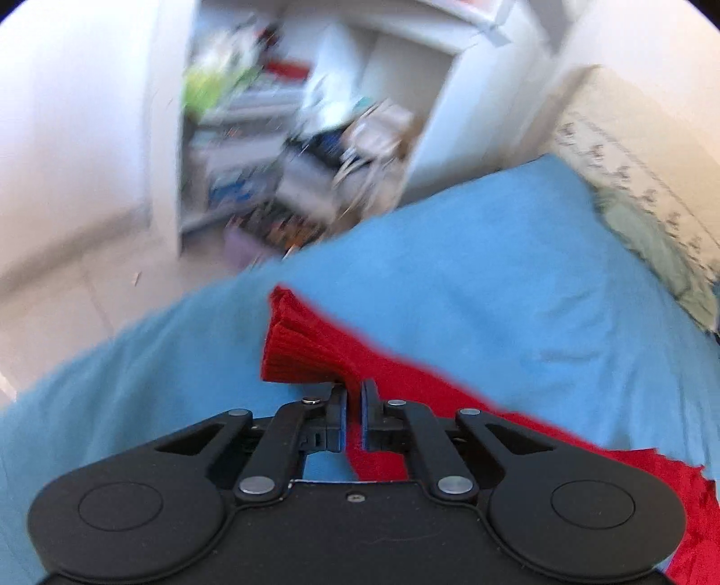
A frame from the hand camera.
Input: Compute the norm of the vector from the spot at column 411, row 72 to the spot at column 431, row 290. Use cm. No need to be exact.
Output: It's about 62 centimetres.
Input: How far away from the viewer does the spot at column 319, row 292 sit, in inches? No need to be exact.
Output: 10 inches from the camera.
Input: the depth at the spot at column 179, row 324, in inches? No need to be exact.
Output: That's 8 inches.
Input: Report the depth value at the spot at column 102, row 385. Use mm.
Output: 150 millimetres from the camera.
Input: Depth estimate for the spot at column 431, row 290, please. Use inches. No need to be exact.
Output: Looks like 11 inches.
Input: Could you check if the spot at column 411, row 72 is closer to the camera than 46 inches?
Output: yes
